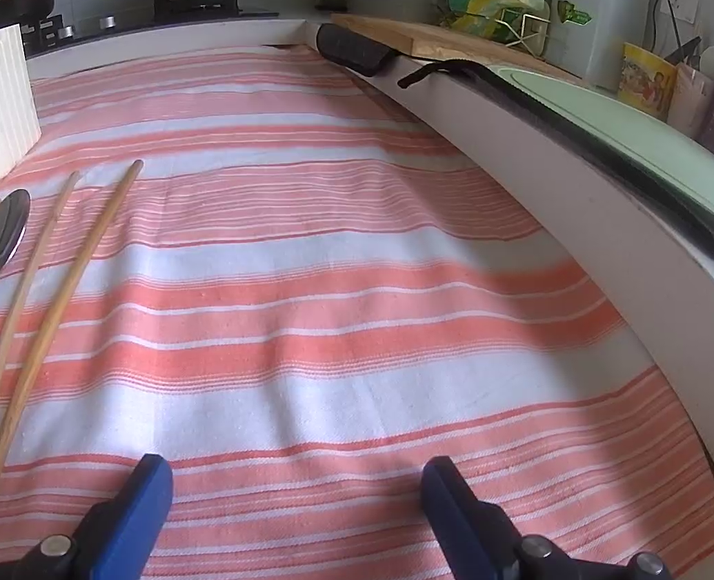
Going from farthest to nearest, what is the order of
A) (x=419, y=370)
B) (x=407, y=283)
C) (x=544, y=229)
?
(x=544, y=229) > (x=407, y=283) > (x=419, y=370)

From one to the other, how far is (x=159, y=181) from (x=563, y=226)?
23.5 centimetres

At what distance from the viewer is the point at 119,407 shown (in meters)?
0.118

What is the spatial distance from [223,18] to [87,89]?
1.079ft

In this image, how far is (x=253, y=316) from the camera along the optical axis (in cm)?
15.9

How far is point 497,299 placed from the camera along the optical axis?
0.186m

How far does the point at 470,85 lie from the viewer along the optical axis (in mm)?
272

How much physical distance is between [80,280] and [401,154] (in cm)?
23.0

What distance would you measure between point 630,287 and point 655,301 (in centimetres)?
1.6

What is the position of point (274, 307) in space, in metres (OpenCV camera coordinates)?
(-0.032, 0.007, 0.164)

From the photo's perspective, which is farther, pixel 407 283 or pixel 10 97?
pixel 10 97

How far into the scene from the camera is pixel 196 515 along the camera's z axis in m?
0.098

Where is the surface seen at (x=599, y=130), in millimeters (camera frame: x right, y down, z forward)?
(137, -92, 197)

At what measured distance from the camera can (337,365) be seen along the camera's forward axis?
0.478 ft

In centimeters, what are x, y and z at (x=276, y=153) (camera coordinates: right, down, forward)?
(-5.2, -9.4, 27.5)

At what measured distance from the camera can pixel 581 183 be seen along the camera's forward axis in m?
0.187

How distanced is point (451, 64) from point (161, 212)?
0.766 feet

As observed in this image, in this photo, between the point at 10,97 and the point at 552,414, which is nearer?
the point at 552,414

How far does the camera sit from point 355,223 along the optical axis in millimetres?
216

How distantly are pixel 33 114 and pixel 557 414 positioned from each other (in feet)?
1.488

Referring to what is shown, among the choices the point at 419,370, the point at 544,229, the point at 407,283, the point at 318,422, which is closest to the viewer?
the point at 318,422

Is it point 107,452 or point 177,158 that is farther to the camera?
point 177,158

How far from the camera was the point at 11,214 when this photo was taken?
174 millimetres
